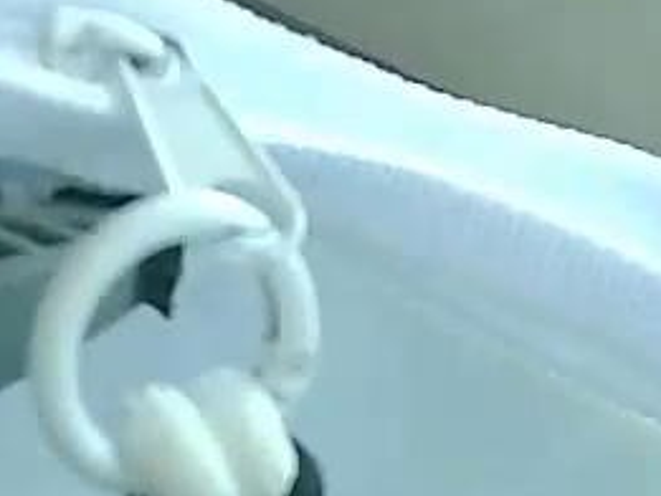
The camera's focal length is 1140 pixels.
As the crow flies, the surface at (586,158) to the surface at (545,79) is 46.5 centimeters.
As the crow flies, the surface at (69,148) to the surface at (371,218) is 2.9 centimeters.
As the crow flies, the surface at (24,325) to the surface at (107,41) is 2.5 centimeters.
The camera is separated from the surface at (545,79) by 57.2 centimeters.
